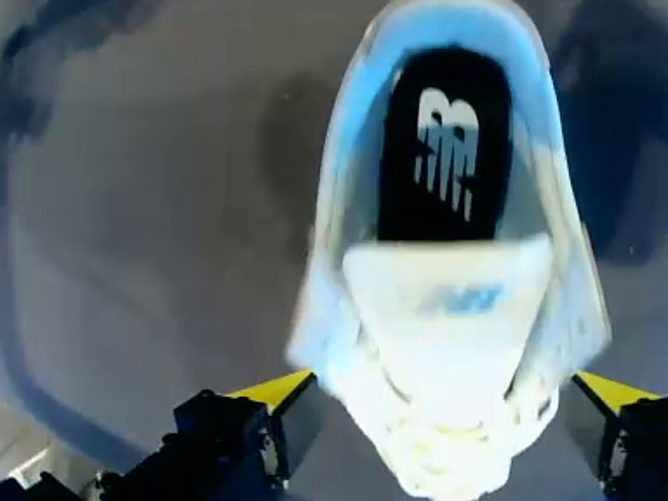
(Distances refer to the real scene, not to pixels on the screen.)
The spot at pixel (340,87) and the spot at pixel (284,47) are 2 inches apart.
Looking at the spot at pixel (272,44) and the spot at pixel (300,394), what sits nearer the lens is the spot at pixel (300,394).
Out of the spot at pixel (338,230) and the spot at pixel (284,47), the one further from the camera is the spot at pixel (284,47).
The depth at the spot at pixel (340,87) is 8 inches.
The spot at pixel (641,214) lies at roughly 7 inches from the camera.
